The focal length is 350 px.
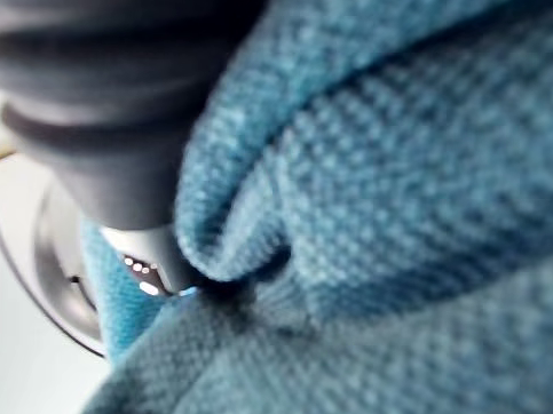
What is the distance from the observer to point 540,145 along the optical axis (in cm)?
4.3

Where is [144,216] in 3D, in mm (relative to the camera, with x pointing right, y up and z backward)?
(-30, -2, -80)

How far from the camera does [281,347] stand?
7.0 cm

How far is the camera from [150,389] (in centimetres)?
7.5

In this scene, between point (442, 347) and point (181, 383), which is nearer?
point (442, 347)

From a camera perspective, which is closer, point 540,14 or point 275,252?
point 540,14

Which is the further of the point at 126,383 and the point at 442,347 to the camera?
the point at 126,383

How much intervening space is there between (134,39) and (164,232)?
4.2 centimetres

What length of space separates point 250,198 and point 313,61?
0.03 metres

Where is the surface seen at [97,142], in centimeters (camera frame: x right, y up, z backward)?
(-3.5, 1.3, -6.8)

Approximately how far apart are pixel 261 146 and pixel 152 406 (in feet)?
0.19

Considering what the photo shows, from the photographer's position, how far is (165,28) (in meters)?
0.05

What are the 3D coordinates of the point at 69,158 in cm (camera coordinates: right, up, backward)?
(-4.1, 1.0, -7.0)

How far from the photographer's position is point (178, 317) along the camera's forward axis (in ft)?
0.26

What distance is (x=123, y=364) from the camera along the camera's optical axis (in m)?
0.08

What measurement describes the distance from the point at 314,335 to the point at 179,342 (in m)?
0.03

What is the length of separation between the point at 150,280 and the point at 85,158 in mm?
34

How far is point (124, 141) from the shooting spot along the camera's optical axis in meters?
0.07

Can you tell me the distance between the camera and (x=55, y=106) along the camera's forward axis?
6.4cm

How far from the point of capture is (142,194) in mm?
76

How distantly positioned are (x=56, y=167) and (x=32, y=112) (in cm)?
1.1
